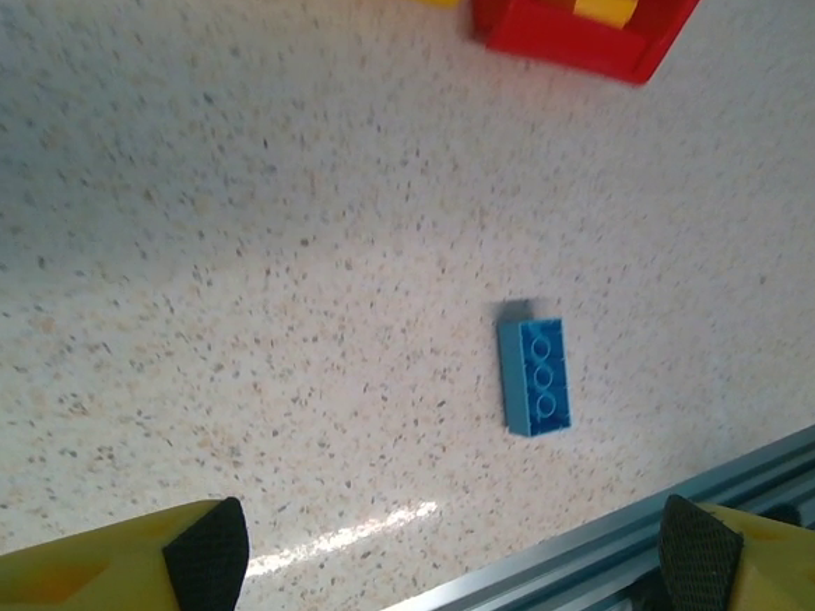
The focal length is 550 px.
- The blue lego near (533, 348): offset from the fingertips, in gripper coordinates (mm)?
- Right by 44 millimeters, down by 79 millimeters, forward by 207 millimeters.
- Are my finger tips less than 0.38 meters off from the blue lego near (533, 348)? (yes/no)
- Yes.
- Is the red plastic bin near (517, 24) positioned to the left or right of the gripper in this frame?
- Right.
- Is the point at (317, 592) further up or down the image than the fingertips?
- Down.
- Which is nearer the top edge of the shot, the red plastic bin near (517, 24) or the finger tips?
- The red plastic bin near (517, 24).
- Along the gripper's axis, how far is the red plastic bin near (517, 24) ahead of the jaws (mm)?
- 254 millimeters.
